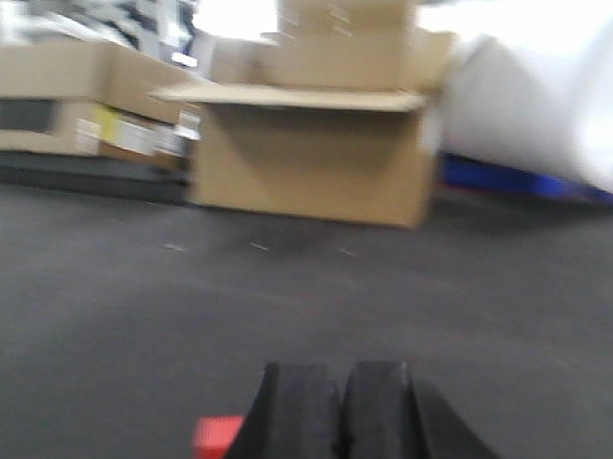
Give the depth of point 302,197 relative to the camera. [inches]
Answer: 44.4 in
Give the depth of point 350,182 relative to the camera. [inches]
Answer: 42.8 in
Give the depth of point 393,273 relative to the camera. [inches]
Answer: 33.6 in
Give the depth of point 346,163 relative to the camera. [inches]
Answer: 42.6 in
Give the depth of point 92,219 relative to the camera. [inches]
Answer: 45.6 in
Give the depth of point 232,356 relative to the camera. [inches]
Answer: 25.0 in
